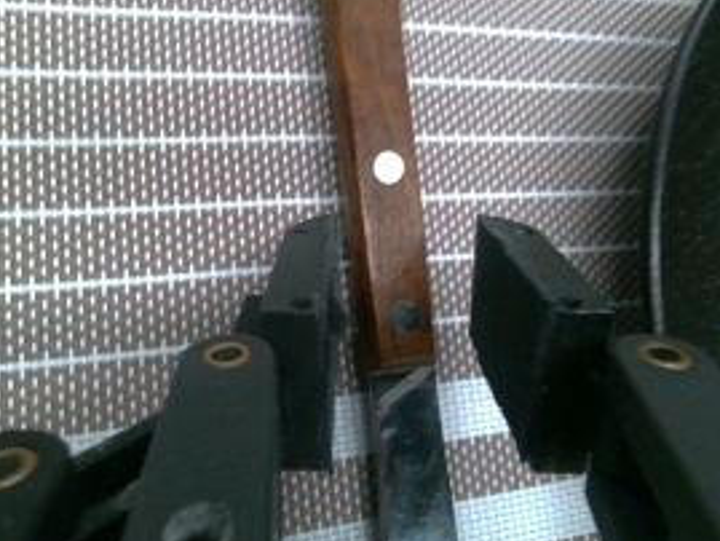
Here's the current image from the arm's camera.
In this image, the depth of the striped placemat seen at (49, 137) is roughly 0.100 m.
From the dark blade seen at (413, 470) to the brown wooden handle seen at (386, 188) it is 0.047 m.
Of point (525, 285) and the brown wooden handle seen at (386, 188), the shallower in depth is point (525, 285).
